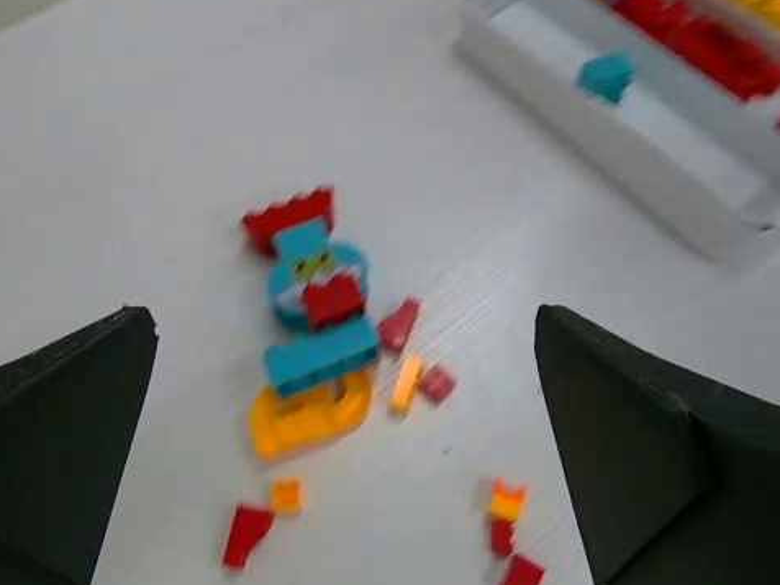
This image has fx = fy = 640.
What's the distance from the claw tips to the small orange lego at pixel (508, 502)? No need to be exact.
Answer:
about 24 cm
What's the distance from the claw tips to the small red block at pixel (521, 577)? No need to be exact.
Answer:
about 25 cm
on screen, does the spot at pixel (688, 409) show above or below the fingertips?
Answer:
below
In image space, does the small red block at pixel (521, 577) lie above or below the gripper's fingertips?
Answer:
below
